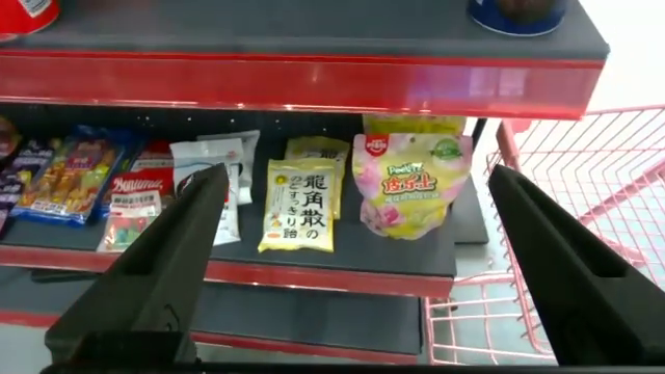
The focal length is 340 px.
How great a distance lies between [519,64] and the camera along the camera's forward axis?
22.3 centimetres

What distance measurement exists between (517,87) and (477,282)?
0.855 m

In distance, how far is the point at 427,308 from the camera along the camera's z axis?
2.944ft

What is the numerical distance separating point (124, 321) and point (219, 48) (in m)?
0.218

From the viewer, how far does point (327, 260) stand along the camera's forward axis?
587mm

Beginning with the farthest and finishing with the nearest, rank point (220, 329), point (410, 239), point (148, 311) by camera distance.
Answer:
point (220, 329) > point (410, 239) > point (148, 311)

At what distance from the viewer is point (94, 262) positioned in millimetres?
634

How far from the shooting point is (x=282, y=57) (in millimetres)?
236

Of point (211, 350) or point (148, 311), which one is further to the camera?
point (211, 350)

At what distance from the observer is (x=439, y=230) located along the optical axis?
609 mm

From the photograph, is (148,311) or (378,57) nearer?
(148,311)

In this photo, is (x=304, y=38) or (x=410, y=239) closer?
(x=304, y=38)

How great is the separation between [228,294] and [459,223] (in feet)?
2.612

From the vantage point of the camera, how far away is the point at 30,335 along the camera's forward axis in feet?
3.303

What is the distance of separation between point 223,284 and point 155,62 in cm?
83.3

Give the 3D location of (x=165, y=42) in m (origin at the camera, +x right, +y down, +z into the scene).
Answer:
(-0.119, -0.105, 0.245)

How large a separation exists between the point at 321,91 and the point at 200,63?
90 mm

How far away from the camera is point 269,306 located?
934mm

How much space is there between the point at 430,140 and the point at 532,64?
270 millimetres

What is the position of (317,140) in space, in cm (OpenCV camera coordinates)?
(-2.8, -9.9, 72.2)

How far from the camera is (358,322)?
0.899 metres

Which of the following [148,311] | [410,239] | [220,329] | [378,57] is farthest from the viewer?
[220,329]

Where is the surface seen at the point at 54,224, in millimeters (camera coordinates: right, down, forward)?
(-532, 72, 655)
